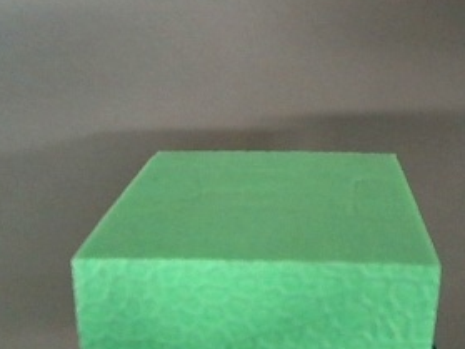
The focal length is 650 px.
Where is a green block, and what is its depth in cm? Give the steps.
Position in the image: (259, 286)
Opposite edges: (77, 324), (434, 324)
Size in pixels = 434 - 77 = 357 px
Real size: about 6.0 cm
Distance from the camera = focal length * real size / size in pixels = 650 * 6.0 / 357 = 10.9 cm
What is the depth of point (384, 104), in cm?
22.2
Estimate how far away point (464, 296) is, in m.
0.25
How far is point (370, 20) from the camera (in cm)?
21.3
